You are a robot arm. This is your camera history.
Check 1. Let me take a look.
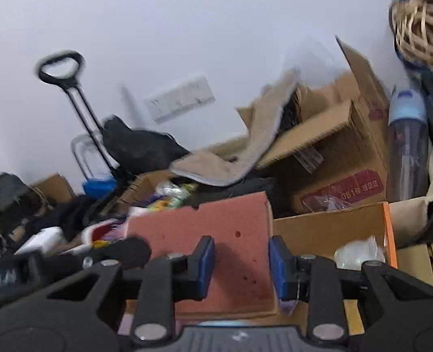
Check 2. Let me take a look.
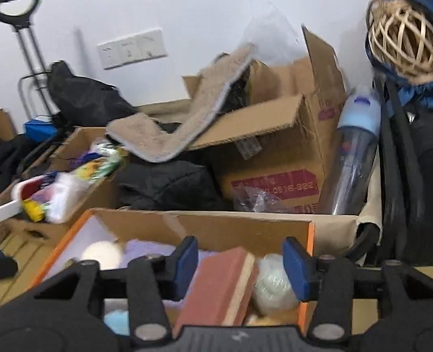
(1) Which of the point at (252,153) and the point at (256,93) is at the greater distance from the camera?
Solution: The point at (256,93).
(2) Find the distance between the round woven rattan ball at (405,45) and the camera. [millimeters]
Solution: ~496 mm.
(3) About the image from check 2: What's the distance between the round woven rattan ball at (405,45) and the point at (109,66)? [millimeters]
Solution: ~878 mm.
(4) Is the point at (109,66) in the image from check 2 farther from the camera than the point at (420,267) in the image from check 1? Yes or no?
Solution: Yes.
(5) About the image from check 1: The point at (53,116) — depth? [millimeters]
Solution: ~1251 mm.
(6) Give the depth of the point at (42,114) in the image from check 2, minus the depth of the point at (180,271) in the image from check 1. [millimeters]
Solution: 1056 mm.
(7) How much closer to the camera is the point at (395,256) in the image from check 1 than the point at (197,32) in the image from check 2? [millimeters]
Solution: 562 mm.
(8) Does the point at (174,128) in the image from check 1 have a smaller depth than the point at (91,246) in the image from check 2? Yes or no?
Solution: No.
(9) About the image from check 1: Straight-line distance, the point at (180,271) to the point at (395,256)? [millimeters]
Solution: ~216 mm.
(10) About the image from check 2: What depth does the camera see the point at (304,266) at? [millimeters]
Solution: ~98 mm.
